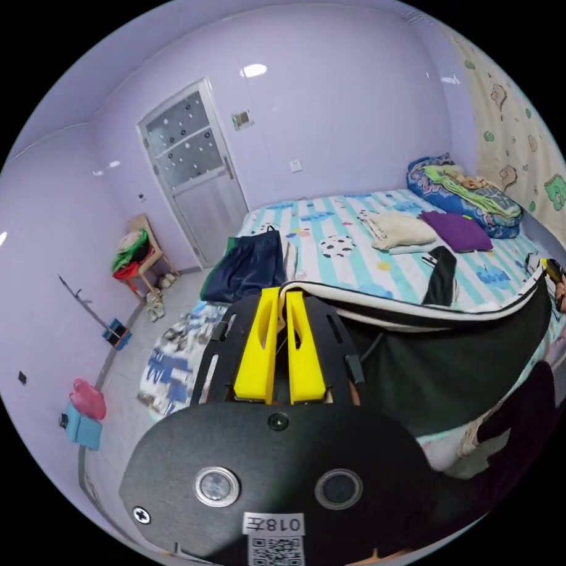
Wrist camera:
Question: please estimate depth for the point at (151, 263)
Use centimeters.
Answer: I'd estimate 195.1 centimeters.

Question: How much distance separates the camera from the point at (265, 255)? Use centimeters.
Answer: Close to 77.8 centimeters.

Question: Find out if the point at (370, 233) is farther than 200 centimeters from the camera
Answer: Nope.

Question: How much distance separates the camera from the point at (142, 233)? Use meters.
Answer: 1.915 meters.

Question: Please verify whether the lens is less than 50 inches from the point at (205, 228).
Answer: Nope.

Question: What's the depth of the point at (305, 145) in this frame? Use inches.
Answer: I'd say 52.9 inches.

